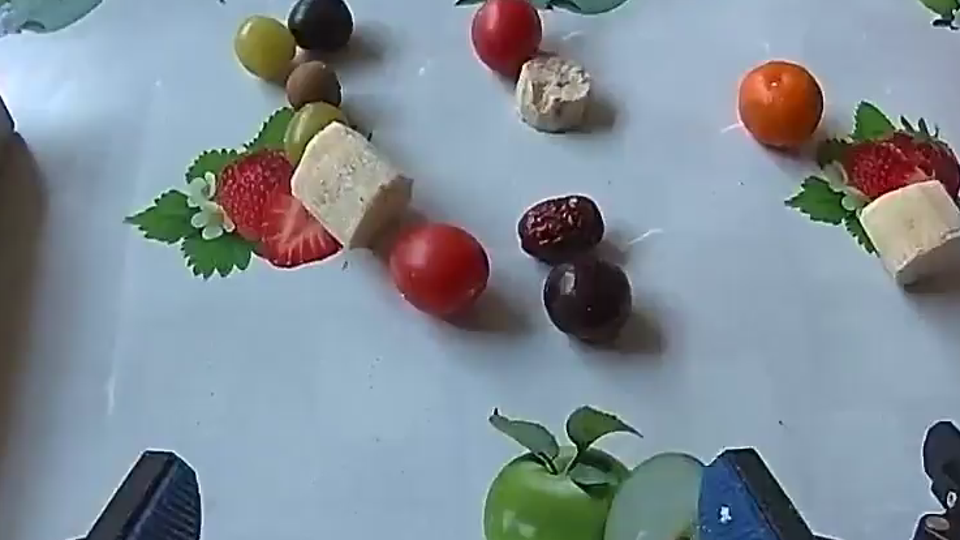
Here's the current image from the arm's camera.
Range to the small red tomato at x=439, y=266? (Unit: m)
0.256 m

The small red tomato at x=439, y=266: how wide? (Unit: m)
0.032 m

